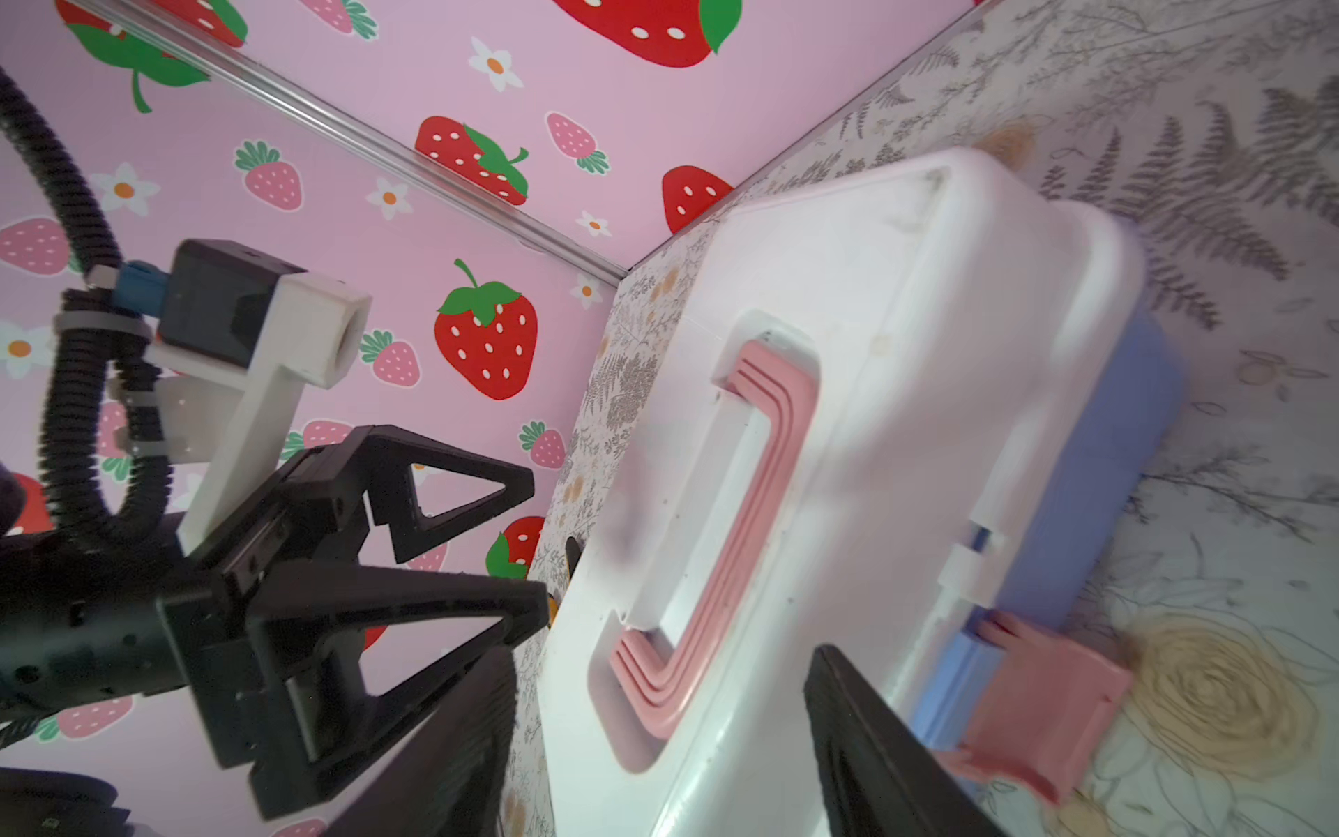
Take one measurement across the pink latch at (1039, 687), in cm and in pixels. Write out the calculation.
Actual span ≈ 4.6 cm
Opposite edges: (1001, 776), (1062, 637)
Apparent span = √((1062 − 1001)² + (776 − 637)²) = 152 px
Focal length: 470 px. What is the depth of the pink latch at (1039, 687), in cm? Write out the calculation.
Depth = focal length × actual span ÷ apparent span = 470 × 4.6 ÷ 152 = 14.2 cm
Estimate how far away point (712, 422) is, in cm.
17.2
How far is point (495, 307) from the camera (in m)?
0.801
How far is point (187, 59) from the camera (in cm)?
62.4
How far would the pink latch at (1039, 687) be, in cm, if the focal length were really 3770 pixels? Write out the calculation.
Depth = focal length × actual span ÷ apparent span = 3770 × 4.6 ÷ 152 = 114.1 cm
